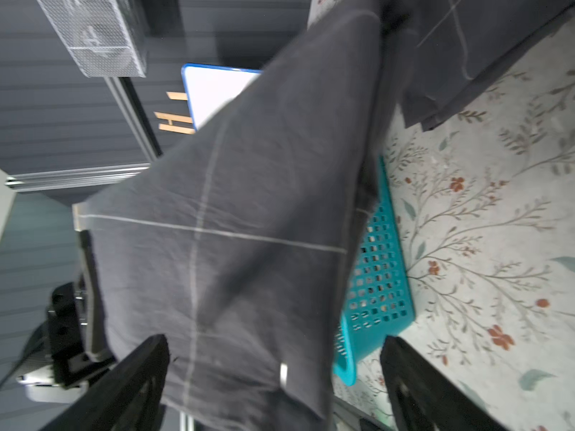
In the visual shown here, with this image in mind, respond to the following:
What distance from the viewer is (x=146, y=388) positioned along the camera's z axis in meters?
0.080

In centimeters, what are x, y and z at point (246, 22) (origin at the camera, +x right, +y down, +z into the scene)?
(-9.3, -40.2, 52.9)

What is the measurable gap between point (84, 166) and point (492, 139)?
1.047m

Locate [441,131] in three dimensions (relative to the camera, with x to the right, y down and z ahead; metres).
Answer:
(0.150, -0.076, 0.242)

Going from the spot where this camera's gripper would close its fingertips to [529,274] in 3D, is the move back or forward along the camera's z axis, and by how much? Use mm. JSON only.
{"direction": "forward", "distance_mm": 88}

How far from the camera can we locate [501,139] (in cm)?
19.0

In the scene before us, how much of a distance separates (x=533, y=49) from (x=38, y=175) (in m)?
1.185

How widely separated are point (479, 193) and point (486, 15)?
12.1 cm

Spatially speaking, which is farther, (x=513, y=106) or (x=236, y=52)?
(x=236, y=52)

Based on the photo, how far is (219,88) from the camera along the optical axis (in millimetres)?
497

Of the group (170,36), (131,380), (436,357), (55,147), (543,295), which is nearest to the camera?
(131,380)

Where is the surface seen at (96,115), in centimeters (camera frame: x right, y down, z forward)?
(-52.4, -25.7, 63.2)

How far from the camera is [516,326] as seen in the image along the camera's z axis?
19.6cm

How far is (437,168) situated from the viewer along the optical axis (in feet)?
0.825

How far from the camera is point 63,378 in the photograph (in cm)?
16.5

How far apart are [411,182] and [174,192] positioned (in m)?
0.265

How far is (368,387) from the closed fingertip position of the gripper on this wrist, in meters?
0.446

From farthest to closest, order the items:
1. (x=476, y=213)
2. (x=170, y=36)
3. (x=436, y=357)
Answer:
(x=170, y=36) > (x=436, y=357) > (x=476, y=213)

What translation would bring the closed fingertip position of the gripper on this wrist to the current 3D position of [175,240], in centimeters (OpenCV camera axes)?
(-5.1, -3.8, 2.0)

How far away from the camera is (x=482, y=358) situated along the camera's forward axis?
227 millimetres

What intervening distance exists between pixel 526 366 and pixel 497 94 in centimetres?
19.3

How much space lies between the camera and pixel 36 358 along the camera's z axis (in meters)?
0.206

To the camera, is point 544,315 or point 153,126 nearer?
point 544,315

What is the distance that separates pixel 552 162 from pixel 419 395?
17.7 cm

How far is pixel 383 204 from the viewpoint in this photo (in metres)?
0.318

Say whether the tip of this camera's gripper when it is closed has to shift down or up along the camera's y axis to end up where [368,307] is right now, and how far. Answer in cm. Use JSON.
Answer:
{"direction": "down", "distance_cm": 4.7}

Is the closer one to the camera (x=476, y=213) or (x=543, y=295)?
(x=543, y=295)
